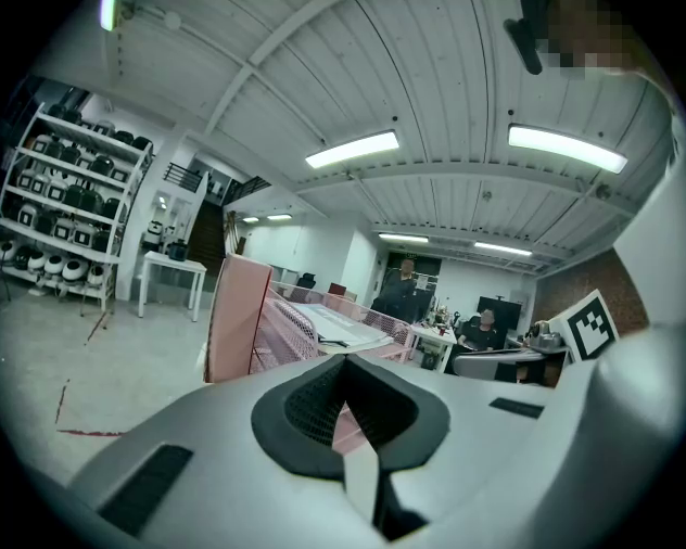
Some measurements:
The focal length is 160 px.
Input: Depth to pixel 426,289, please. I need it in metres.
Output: Roughly 4.623 m.
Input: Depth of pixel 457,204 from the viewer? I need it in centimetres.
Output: 236.8 cm, roughly.
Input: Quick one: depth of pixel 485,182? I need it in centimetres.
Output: Maybe 164.1 cm.
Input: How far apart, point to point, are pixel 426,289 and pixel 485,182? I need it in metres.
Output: Somewhere around 3.479 m.
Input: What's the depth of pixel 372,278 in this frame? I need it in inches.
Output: I'd estimate 184.5 in.
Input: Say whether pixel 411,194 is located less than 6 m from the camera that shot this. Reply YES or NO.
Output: YES.
